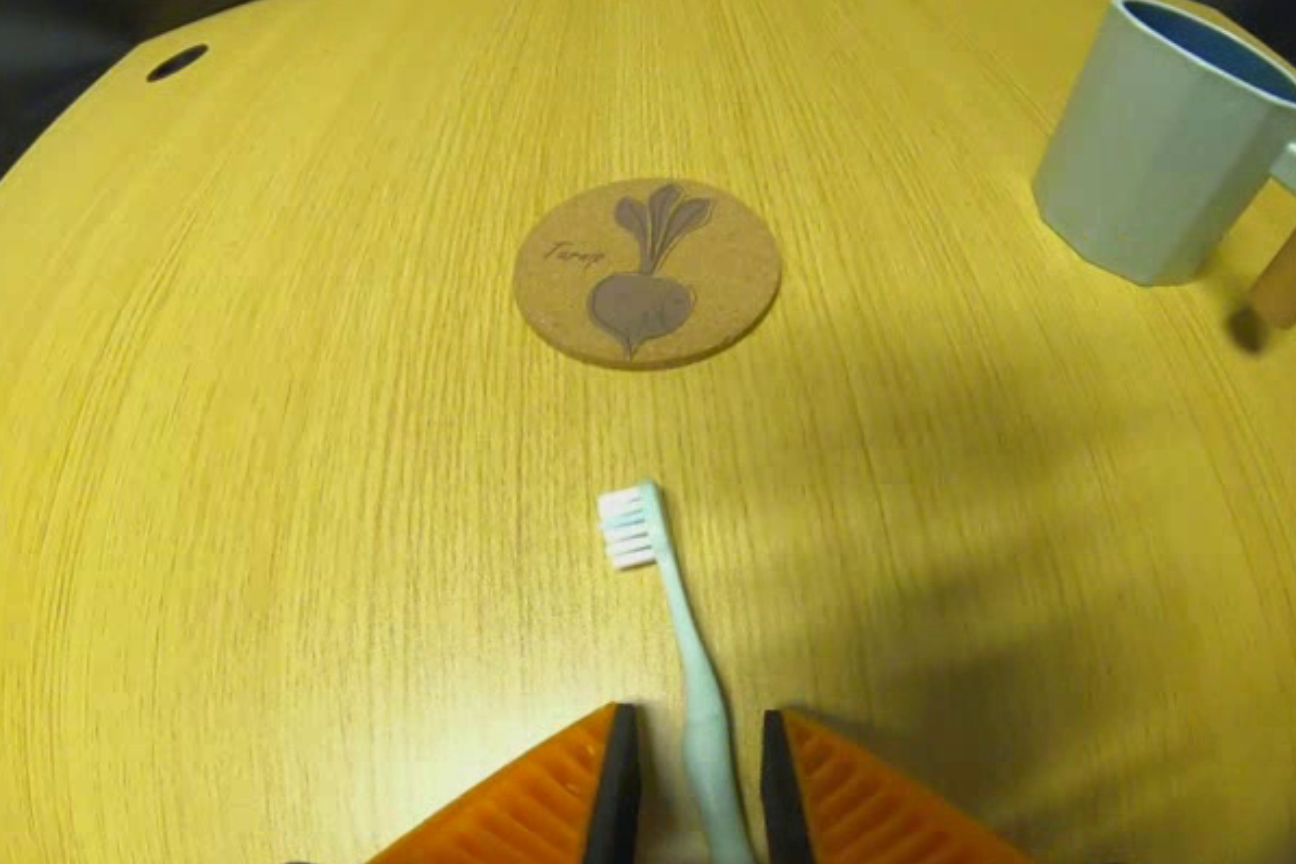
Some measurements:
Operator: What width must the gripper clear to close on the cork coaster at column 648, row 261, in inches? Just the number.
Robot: 3.3
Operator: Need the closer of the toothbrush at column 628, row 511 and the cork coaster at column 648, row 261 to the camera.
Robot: toothbrush
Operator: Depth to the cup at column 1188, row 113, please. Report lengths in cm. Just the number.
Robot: 14.1
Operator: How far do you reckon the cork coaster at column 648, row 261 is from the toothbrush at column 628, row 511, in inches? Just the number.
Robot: 3.8
